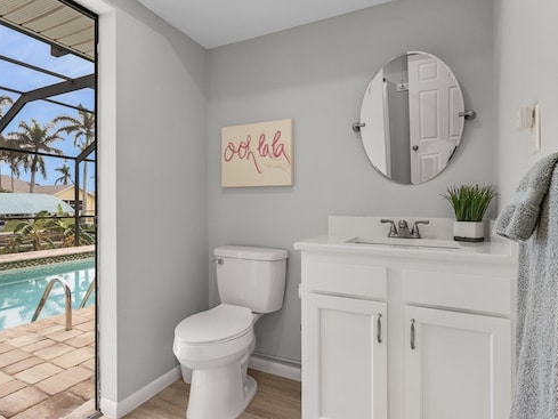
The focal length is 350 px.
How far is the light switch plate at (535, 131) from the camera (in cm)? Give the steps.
Opposite edges: (535, 104), (535, 152)
Physical size ≈ 13.9 cm
Apparent size = 152 - 104 = 48 px
Depth = focal length * physical size / apparent size = 350 * 13.9 / 48 = 101.4 cm
